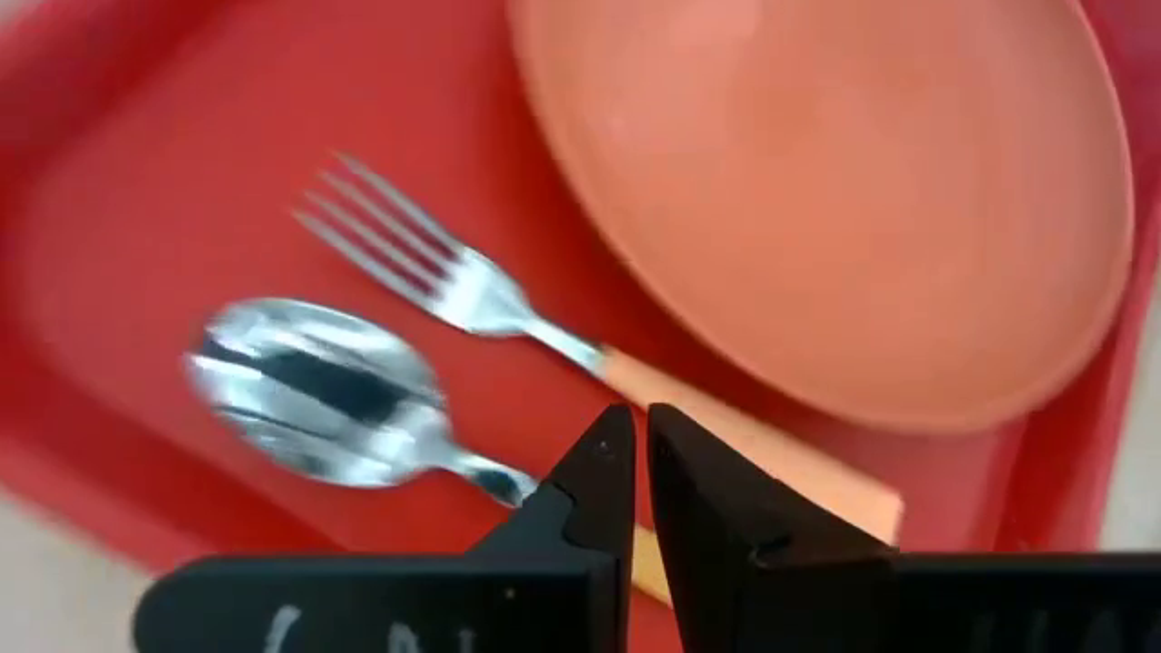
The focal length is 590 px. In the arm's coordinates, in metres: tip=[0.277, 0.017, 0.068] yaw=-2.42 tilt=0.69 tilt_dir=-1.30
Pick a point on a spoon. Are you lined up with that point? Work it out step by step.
Spoon: at (336, 394)
Spot straight below the gripper: (531, 456)
Error right in the image ~ -0.058 m
Error up in the image ~ 0.015 m
Image right, in the arm's axes = (cos(yaw), sin(yaw)) = (cos(-2.42), sin(-2.42)) = (-0.751, -0.661)
Image up, in the arm's axes = (-sin(yaw), cos(yaw)) = (0.661, -0.751)
Move = error right * image right + error up * image up = -0.058 * (-0.751, -0.661) + 0.015 * (0.661, -0.751) = (0.053, 0.027) m
Goal = tip + move = (0.277, 0.017) + (0.053, 0.027) = (0.330, 0.044) m
Distance to move = sqrt(0.053**2 + 0.027**2) = 0.059 m
Lined up (within 0.02 m)? 0.059 >= 0.02, so no
